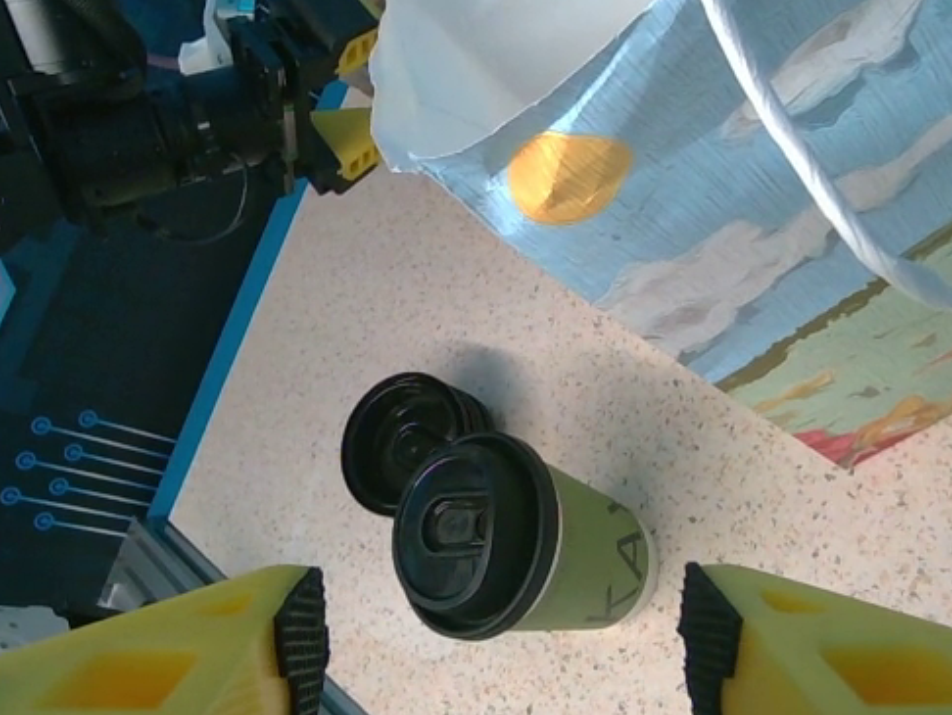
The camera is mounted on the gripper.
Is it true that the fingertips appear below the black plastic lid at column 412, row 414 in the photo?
Yes.

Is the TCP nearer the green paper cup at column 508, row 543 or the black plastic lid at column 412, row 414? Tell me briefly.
Nearer: the green paper cup

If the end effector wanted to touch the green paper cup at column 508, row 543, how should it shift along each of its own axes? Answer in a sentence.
Using the gripper's own axes, the move from the fingertips to the green paper cup at column 508, row 543 is 5 mm right, 143 mm down and 164 mm forward.

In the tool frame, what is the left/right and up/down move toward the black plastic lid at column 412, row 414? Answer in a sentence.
It's 53 mm left and 202 mm down in the gripper's frame.

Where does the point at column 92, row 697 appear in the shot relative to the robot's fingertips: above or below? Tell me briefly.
In the shot, the point at column 92, row 697 is below the robot's fingertips.

